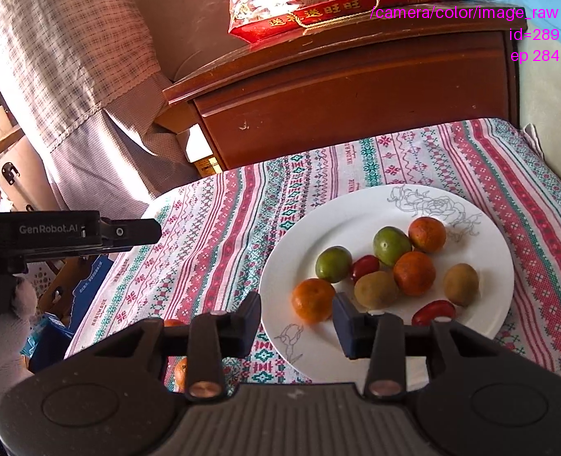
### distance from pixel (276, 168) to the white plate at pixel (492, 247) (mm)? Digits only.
291

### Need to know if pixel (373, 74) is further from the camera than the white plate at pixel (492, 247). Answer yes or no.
yes

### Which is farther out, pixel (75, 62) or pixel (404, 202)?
pixel (75, 62)

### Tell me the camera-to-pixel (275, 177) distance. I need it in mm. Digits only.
413

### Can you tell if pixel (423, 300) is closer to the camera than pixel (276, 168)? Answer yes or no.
yes

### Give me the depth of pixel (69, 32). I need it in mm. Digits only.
405

